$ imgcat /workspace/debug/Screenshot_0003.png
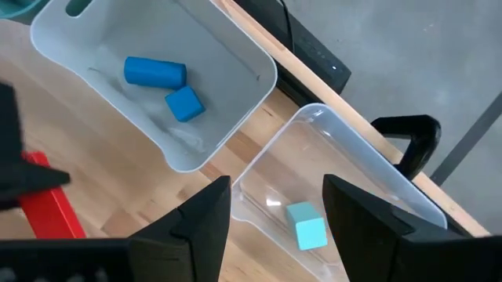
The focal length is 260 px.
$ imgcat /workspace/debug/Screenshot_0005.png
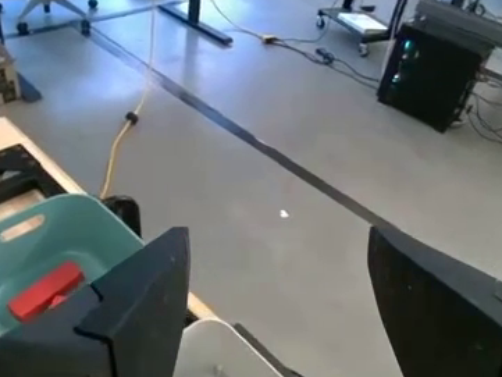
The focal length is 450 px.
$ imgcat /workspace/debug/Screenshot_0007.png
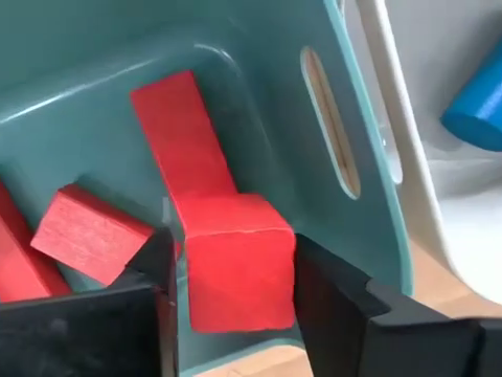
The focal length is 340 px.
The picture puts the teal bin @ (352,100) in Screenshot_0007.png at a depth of 3.4in.
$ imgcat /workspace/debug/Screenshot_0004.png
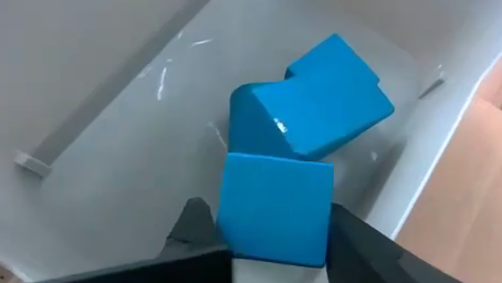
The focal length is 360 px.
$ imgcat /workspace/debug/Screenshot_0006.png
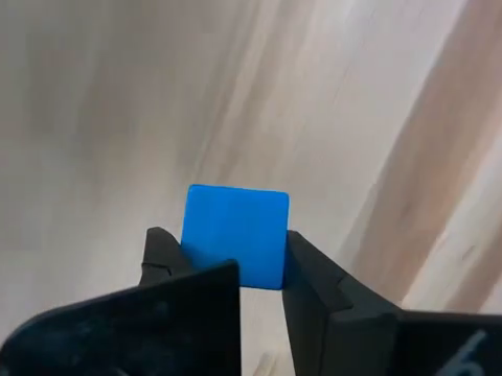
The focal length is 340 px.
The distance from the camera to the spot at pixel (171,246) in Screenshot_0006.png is 3.4in.
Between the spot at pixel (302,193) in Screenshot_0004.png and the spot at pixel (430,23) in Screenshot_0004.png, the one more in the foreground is the spot at pixel (302,193) in Screenshot_0004.png.
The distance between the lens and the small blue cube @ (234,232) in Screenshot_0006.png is 3.6in.
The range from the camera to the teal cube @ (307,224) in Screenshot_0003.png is 10.3in.
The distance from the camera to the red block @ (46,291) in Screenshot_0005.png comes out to 18.5in.
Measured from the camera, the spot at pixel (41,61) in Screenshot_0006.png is 5.2in away.
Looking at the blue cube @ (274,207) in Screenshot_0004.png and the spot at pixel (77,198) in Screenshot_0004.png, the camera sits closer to the blue cube @ (274,207) in Screenshot_0004.png.
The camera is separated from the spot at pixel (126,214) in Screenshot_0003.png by 12.4in.
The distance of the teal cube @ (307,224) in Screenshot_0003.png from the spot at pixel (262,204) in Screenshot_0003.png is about 3.1in.
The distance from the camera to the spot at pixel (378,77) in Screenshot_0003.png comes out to 46.4in.
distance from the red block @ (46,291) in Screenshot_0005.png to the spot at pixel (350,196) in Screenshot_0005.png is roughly 67.9in
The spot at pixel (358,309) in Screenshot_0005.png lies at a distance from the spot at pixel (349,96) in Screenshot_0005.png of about 62.1in.
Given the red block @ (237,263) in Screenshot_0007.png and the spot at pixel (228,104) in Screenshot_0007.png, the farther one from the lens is the spot at pixel (228,104) in Screenshot_0007.png.
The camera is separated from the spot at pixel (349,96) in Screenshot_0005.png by 110.2in.
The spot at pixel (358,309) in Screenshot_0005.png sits 62.8in from the camera.
